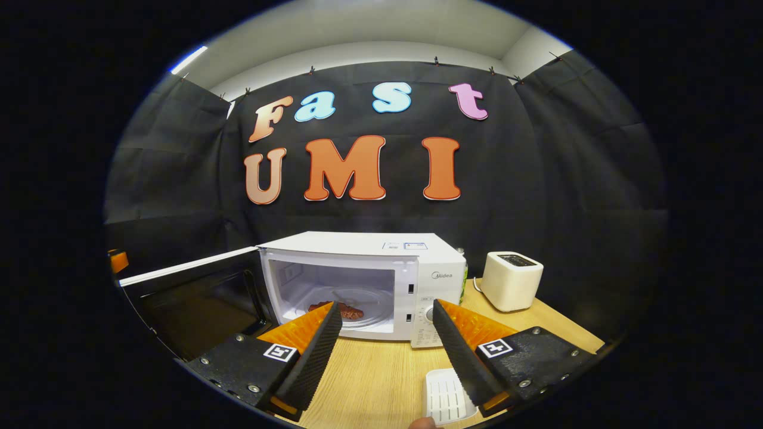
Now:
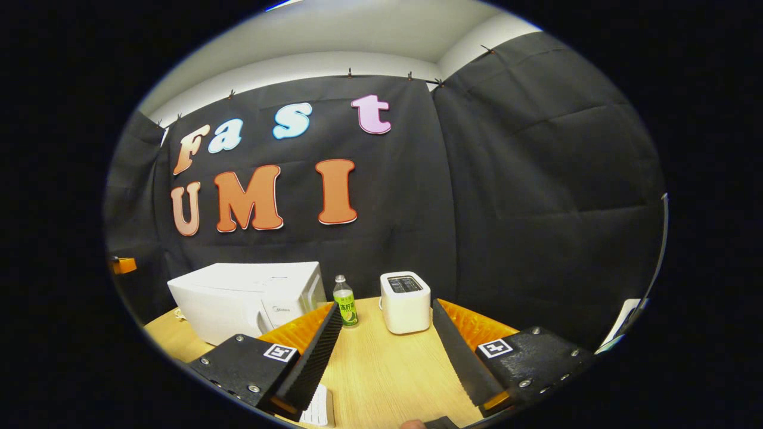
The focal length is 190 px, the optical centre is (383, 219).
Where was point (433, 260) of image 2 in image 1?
[525, 244]
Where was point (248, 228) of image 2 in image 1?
[344, 197]
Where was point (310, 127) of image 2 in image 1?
[412, 104]
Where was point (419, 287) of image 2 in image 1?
[532, 264]
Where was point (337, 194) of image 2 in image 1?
[443, 171]
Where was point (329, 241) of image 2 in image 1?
[431, 216]
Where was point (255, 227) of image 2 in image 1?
[352, 196]
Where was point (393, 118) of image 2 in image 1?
[487, 106]
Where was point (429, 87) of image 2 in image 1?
[511, 82]
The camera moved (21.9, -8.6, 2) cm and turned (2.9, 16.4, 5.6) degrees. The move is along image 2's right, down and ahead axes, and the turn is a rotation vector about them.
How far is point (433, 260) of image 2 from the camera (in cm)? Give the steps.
Match in image 1: (525, 244)
Lens distortion: too large to triangulate
Estimated depth ≈ 92.4 cm
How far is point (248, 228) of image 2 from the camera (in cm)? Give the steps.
Match in image 1: (344, 197)
Lens distortion: too large to triangulate
Estimated depth ≈ 72.2 cm
